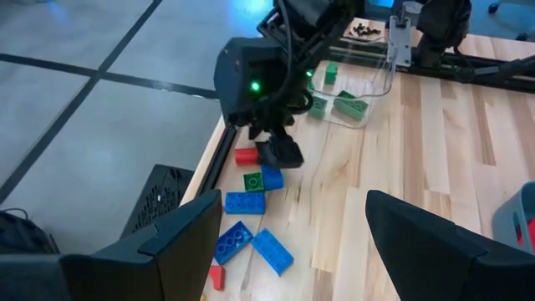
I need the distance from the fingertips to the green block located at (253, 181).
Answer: about 355 mm
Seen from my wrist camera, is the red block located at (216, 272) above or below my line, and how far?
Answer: down: 231 mm
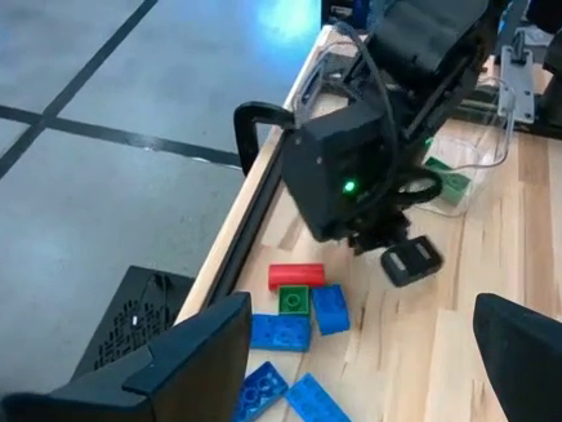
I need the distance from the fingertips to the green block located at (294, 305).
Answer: about 340 mm
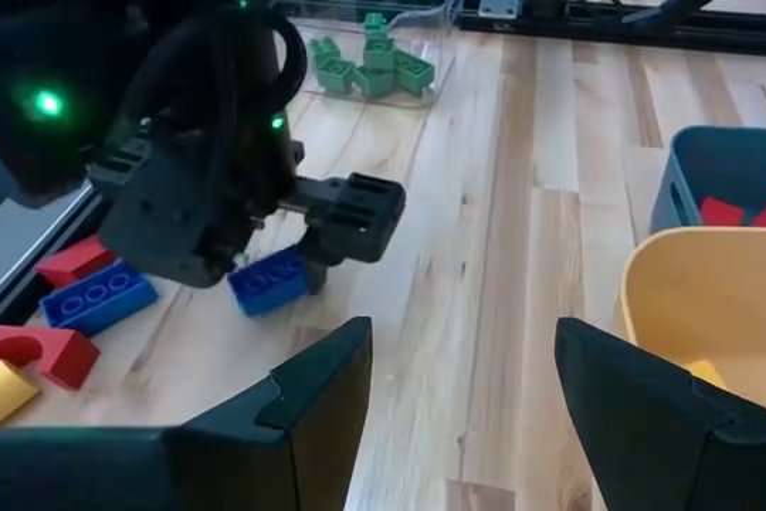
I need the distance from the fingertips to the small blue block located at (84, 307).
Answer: about 324 mm
